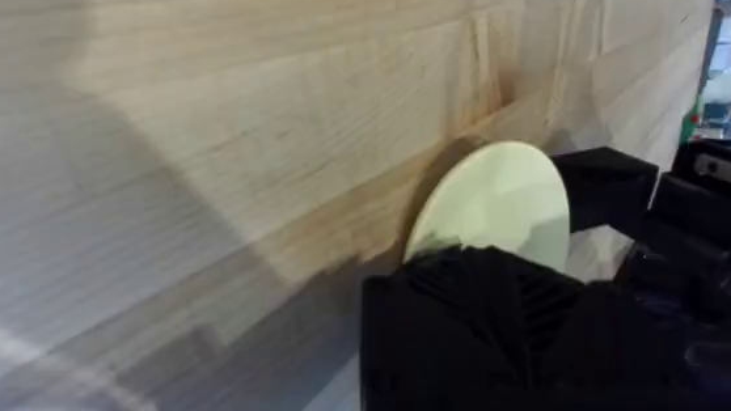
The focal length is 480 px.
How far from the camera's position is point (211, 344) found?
125mm

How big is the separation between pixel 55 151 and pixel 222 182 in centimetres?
3.8

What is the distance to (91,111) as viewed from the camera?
0.304 ft

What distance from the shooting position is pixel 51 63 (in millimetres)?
86

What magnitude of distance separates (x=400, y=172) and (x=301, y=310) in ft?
0.21

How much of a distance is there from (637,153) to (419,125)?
488 mm

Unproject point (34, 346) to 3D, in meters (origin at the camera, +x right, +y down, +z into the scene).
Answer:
(-0.065, 0.028, 0.091)

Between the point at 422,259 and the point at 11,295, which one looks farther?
the point at 422,259

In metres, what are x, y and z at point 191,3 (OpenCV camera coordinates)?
(-0.038, -0.045, 0.106)

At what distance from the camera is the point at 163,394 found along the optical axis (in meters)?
0.12

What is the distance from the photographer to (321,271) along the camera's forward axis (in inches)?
6.15

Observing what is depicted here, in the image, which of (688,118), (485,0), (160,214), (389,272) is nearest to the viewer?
(160,214)

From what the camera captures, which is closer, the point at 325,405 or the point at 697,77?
the point at 325,405

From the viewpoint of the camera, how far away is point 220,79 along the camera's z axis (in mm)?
115

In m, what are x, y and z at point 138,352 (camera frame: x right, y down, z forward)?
(-0.053, 0.034, 0.108)

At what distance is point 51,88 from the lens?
0.285 ft

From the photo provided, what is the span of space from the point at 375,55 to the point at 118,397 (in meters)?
0.12

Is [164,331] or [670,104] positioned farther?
[670,104]

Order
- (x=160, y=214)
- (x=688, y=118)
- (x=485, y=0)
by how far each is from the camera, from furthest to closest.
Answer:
(x=688, y=118)
(x=485, y=0)
(x=160, y=214)

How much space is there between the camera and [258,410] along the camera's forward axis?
14.3 cm

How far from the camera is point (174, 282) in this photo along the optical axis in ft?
0.37

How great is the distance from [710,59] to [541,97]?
238.5 cm
